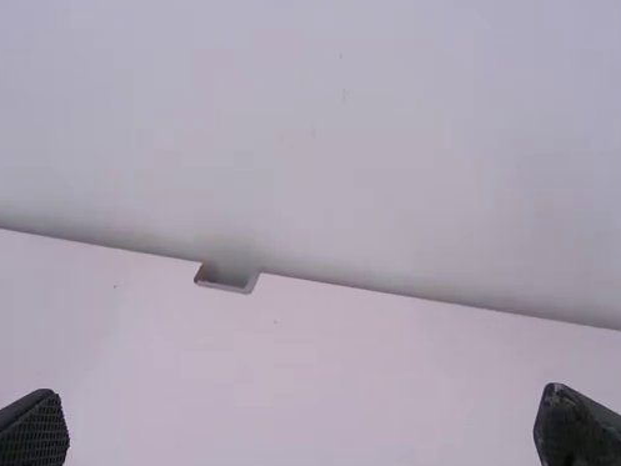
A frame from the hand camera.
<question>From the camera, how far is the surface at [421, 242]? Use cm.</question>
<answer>46.0 cm.</answer>
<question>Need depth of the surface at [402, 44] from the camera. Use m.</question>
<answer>The surface at [402, 44] sits about 0.346 m away.</answer>
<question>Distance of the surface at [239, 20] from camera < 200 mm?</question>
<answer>No.</answer>
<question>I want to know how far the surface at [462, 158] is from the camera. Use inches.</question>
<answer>Somewhere near 15.4 in.</answer>
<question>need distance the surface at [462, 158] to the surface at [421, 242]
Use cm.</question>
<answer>It's about 9.8 cm.</answer>
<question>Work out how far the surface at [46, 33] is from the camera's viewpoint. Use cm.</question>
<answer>About 41.4 cm.</answer>
